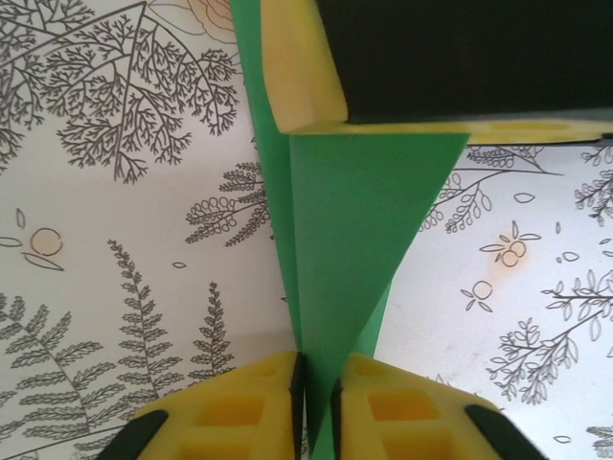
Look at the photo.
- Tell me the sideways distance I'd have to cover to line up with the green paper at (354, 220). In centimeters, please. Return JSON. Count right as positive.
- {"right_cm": 0.7}
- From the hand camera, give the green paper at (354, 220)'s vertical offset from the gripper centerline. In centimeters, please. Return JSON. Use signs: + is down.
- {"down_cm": -4.2}
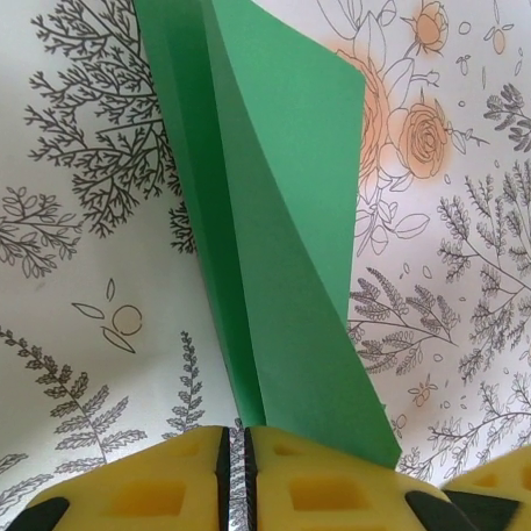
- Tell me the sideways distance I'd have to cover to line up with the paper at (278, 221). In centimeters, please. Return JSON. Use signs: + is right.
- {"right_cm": 0.7}
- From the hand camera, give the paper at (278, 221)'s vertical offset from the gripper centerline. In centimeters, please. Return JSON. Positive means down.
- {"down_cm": -4.6}
